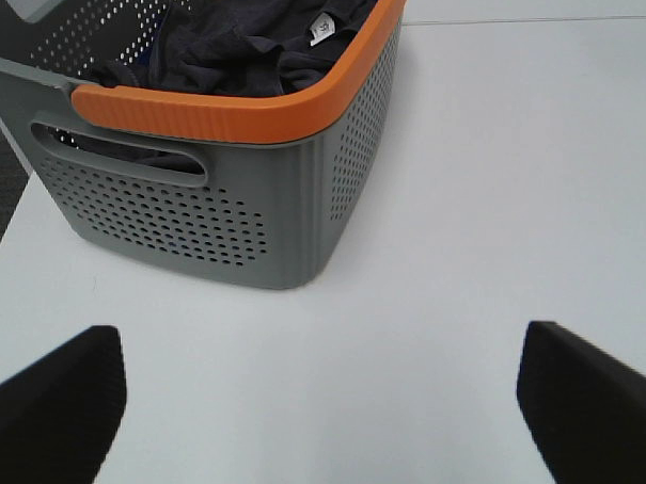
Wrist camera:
Give me the range from the camera to the dark navy towel at (250, 45). 47.8 cm
In this picture, how far from the camera is the spot at (77, 81)? 28.9 cm
Tell me the distance from the viewpoint to the spot at (504, 216). 47.9 cm
In this picture, how far from the camera is the spot at (368, 439)? 35.8 cm
Of the two, the spot at (526, 268) and the spot at (571, 76), which one is farther back? the spot at (571, 76)
So how far away from us is the spot at (5, 268) in this picture? 45.2 cm
